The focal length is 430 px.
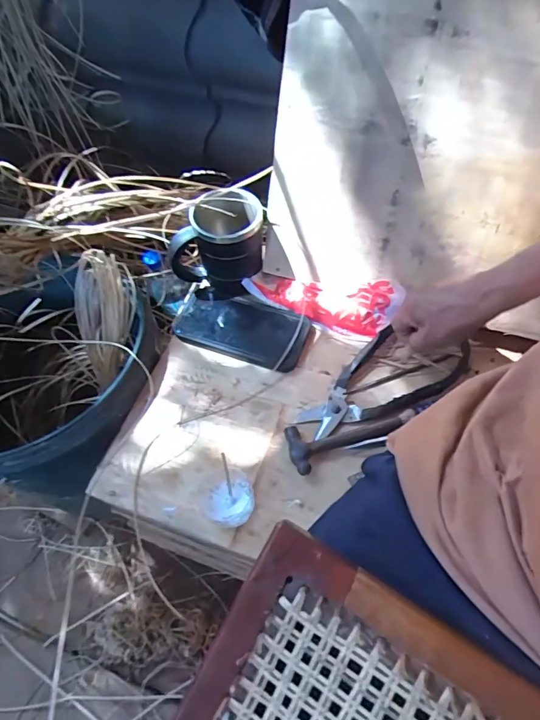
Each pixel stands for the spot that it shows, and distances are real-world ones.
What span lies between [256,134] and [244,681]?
0.92 metres

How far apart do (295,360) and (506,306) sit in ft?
0.75

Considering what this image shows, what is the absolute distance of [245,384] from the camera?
509mm

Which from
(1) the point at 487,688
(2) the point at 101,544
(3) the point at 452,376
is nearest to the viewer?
(1) the point at 487,688

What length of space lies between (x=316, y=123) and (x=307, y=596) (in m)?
0.44

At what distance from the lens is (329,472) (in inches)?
17.94

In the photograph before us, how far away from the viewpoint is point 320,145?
460mm

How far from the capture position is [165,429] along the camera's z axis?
0.48 meters

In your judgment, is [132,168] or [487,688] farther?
[132,168]

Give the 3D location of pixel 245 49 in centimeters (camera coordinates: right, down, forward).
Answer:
(-4.0, -50.9, 70.2)

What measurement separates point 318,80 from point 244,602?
475 millimetres

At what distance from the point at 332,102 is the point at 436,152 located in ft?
0.39

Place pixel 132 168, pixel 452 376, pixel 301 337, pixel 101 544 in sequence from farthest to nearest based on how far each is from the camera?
1. pixel 132 168
2. pixel 101 544
3. pixel 301 337
4. pixel 452 376

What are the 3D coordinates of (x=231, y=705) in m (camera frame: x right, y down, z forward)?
(-0.025, 0.230, 0.285)

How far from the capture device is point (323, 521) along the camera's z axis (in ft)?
1.24

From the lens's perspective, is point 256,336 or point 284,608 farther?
point 256,336

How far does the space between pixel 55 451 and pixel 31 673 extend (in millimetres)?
417

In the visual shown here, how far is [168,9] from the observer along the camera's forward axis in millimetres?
690

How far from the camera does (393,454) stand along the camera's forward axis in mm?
380

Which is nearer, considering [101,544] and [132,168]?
[101,544]

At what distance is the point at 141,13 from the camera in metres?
0.70

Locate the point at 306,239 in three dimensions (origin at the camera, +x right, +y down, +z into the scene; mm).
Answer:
(44, -145, 514)

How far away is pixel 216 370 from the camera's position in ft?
1.70
